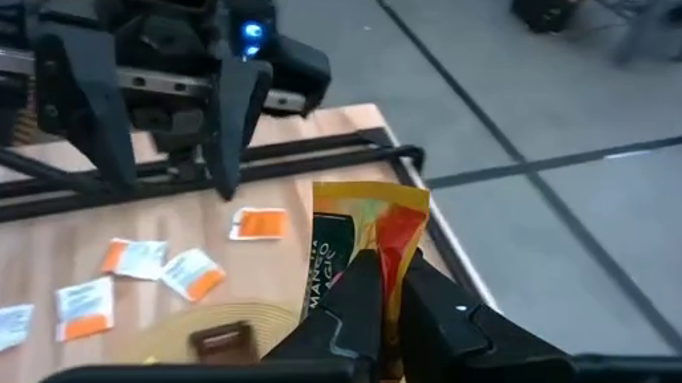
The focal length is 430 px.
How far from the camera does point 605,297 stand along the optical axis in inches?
65.50

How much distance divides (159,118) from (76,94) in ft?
0.20

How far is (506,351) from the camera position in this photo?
5.8 centimetres

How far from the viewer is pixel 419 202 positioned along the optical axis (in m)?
0.10

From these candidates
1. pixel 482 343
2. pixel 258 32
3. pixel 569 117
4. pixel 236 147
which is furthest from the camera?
pixel 569 117

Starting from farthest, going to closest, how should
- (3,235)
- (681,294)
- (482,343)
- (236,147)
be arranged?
(681,294), (3,235), (236,147), (482,343)

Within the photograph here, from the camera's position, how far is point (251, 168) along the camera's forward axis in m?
0.77

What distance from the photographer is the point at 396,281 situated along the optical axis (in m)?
0.09

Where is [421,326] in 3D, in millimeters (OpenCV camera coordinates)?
(14, 24, 76)

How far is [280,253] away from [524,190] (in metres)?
1.71

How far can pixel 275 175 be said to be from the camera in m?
0.78

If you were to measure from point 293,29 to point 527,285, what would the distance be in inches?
91.41

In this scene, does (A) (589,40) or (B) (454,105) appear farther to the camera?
(A) (589,40)

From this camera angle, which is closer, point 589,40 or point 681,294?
point 681,294

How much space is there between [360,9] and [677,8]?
88.04 inches

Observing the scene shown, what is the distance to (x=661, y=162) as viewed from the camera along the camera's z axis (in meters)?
2.28

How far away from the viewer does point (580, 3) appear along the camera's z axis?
3191mm

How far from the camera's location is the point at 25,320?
0.56 meters

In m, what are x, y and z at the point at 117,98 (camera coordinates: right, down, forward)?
(-0.095, -0.039, 0.186)

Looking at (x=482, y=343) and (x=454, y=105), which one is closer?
(x=482, y=343)

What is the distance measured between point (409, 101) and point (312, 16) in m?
1.22

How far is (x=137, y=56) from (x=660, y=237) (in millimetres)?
2301

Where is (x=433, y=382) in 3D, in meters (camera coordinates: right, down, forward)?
(0.015, 0.031, 0.070)
